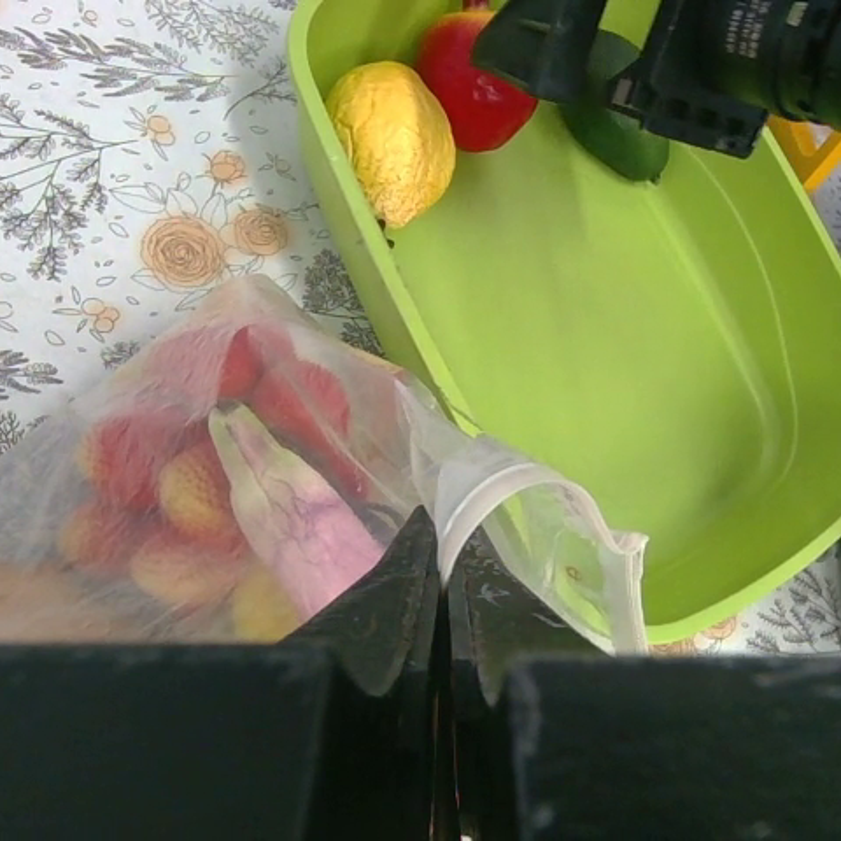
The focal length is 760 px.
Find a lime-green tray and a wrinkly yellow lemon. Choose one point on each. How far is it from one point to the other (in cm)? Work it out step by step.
Lime-green tray: at (624, 319), depth ≈ 46.8 cm
Wrinkly yellow lemon: at (388, 114), depth ≈ 35.4 cm
Difference in the image plane ≈ 15.9 cm
Depth difference = 46.8 − 35.4 = 11.4 cm
Total distance = √(difference in the image plane² + depth difference²) = √(15.9² + 11.4²) = 19.6 cm
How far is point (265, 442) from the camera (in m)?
0.273
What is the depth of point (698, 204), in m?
0.493
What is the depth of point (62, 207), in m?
0.350
